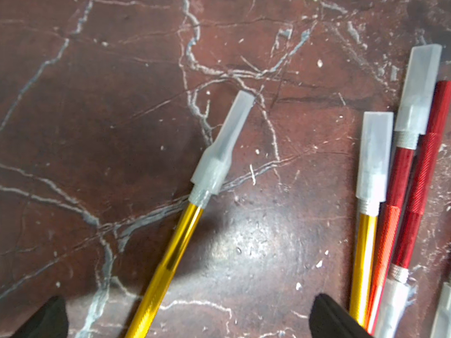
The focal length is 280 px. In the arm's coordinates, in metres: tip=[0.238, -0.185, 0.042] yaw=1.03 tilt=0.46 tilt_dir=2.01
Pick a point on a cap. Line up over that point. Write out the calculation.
Cap: at (210, 174)
Going straight down, the gripper lands at: (172, 270)
Offset right in the image: about 0.017 m
Offset up in the image: about 0.038 m
Image right, in the arm's axes = (cos(yaw), sin(yaw)) = (cos(1.03), sin(1.03)) = (0.515, 0.857)
Image up, in the arm's axes = (-sin(yaw), cos(yaw)) = (-0.857, 0.515)
Move = offset right * image right + offset up * image up = 0.017 * (0.515, 0.857) + 0.038 * (-0.857, 0.515) = (-0.024, 0.034) m
New position = tip + move = (0.238, -0.185) + (-0.024, 0.034) = (0.214, -0.151) m
Length of the move = sqrt((-0.024)^2 + 0.034^2) = 0.042 m
Lined up to begin with (within 0.02 m)? 0.042 >= 0.02, so no
